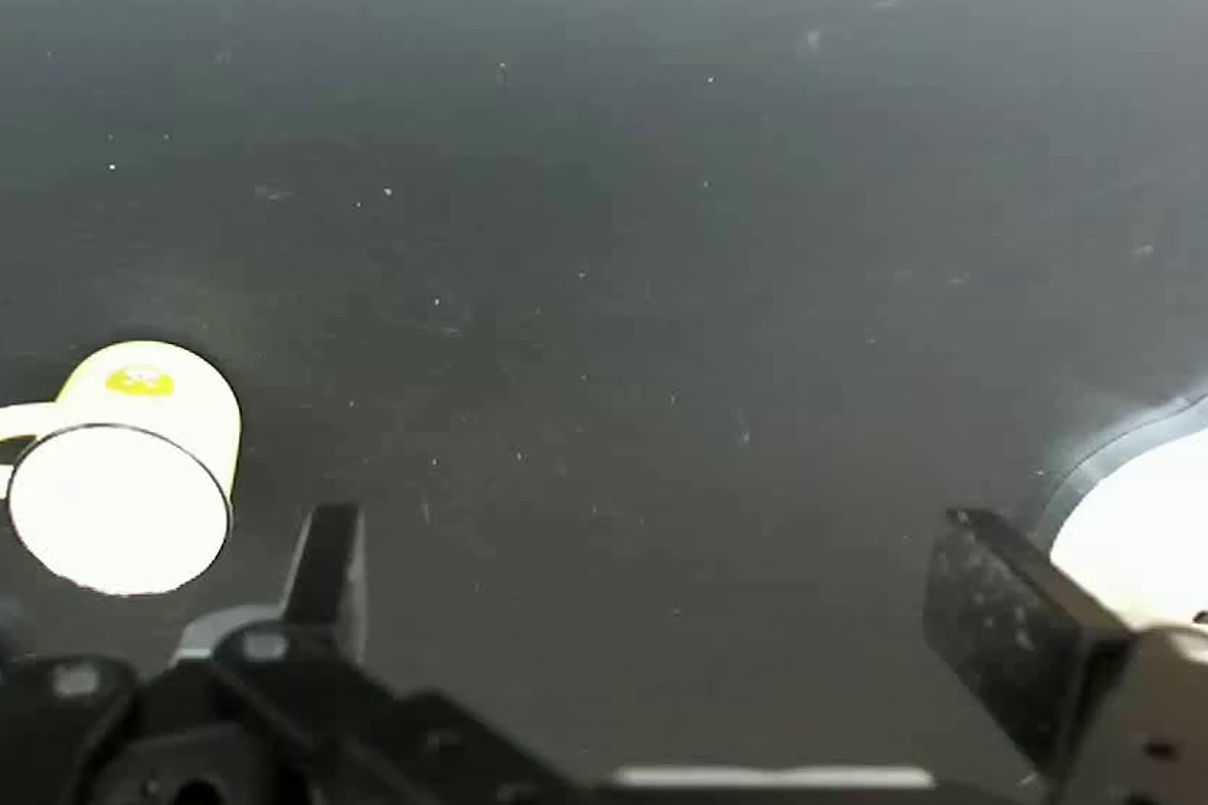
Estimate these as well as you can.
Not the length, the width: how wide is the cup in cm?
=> about 11.4 cm
